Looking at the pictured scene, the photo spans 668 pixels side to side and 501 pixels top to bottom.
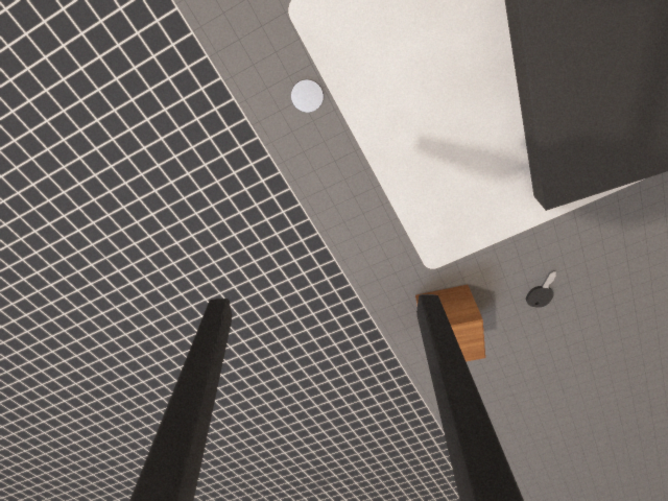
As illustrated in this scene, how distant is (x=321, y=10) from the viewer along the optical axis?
0.989 ft

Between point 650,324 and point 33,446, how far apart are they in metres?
1.952

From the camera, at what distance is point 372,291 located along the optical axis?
0.442 m

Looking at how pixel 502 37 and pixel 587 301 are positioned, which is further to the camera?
pixel 587 301

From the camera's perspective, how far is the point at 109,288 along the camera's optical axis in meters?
1.250

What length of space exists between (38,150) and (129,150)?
0.203m

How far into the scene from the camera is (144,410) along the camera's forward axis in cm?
155.7

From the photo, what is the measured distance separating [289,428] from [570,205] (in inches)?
57.83

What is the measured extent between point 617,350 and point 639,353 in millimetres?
28

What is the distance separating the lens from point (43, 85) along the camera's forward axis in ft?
3.084

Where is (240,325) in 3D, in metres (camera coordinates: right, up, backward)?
(-0.276, -0.221, -1.344)

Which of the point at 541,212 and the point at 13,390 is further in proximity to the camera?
the point at 13,390

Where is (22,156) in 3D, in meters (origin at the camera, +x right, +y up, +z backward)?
(-0.703, 0.213, -1.026)

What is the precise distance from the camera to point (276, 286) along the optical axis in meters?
1.265

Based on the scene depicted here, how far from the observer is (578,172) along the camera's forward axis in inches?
13.63

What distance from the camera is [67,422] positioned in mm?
1579

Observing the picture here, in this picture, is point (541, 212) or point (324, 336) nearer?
point (541, 212)
